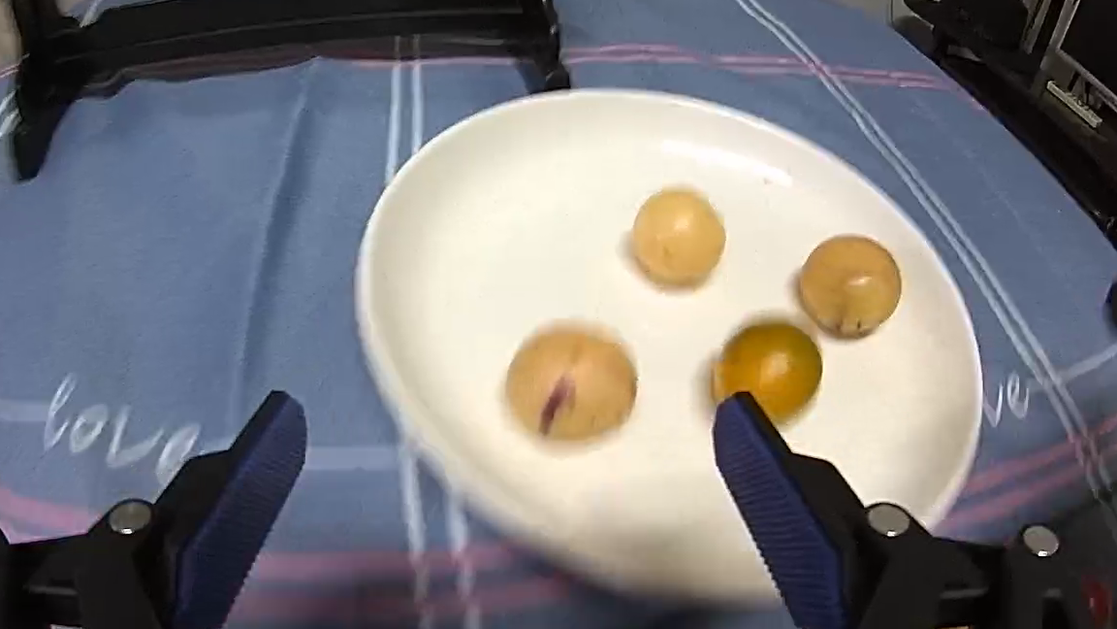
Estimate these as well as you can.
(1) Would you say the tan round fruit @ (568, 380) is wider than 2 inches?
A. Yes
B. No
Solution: B
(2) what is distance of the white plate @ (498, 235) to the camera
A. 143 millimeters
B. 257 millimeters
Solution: B
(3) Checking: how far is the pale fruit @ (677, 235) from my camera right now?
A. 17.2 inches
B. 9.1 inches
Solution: B
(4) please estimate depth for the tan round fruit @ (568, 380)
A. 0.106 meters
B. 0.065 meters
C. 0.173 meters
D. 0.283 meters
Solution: C
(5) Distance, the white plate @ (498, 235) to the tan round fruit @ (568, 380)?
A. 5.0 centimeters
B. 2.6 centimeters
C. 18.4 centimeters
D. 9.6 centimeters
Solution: D
